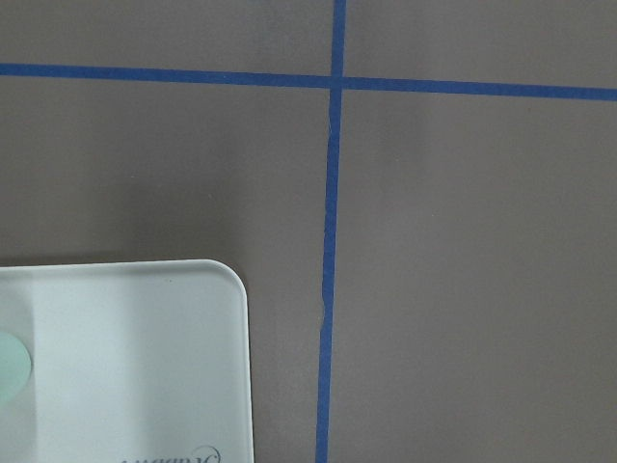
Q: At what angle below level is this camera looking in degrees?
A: 87
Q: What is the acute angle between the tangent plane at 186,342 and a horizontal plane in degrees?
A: 1
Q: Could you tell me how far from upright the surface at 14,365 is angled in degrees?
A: 90
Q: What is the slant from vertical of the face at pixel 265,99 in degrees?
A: 90
